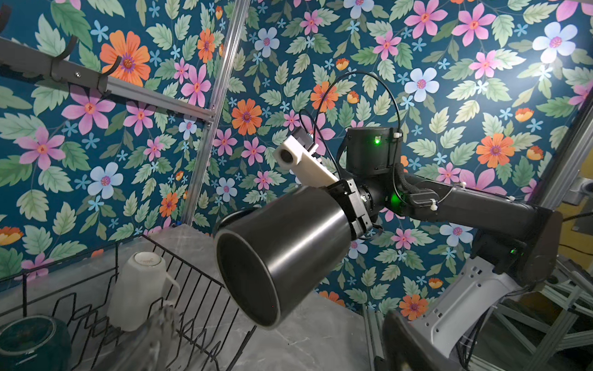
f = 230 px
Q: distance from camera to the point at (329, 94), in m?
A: 0.776 meters
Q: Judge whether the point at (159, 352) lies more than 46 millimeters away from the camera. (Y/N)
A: Y
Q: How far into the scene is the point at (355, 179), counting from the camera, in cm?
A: 33.8 centimeters
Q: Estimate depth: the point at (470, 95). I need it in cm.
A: 70.5 centimeters
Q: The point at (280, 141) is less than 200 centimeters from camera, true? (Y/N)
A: Y
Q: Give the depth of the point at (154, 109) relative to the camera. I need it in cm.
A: 60.5 centimeters
